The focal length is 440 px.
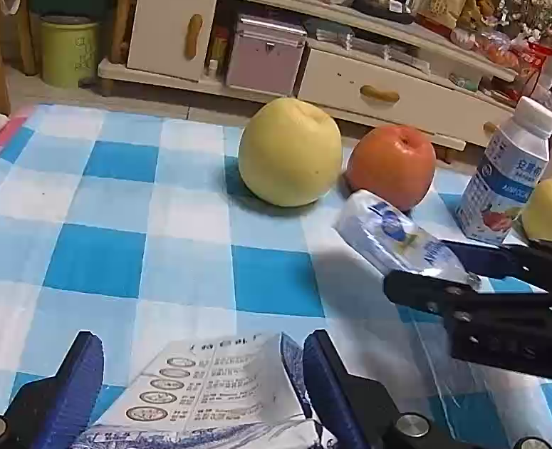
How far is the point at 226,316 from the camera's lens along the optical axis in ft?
0.795

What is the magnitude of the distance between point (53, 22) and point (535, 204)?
1.432 metres

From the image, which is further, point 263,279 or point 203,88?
point 203,88

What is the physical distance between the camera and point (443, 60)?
56.06 inches

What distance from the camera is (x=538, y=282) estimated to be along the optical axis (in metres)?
0.225

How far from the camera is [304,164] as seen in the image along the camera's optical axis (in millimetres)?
303

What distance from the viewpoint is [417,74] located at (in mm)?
1395

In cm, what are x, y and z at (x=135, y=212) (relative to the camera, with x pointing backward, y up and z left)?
(-29.0, 0.9, 9.6)

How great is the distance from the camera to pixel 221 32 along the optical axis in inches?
51.61

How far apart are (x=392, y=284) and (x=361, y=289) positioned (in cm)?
5.8

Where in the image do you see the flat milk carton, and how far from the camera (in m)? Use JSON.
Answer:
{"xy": [204, 444], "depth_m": 0.085}

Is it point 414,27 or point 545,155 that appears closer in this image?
point 545,155

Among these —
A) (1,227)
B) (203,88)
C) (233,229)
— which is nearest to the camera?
(1,227)

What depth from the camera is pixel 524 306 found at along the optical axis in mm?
166

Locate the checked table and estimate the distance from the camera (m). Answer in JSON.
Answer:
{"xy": [98, 259], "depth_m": 0.247}

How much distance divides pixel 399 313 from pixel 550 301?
0.427 feet

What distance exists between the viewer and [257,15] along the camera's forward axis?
50.58 inches

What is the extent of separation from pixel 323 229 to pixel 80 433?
26.1cm

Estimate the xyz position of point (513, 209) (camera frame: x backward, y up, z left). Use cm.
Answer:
(-36.4, 1.5, -22.2)
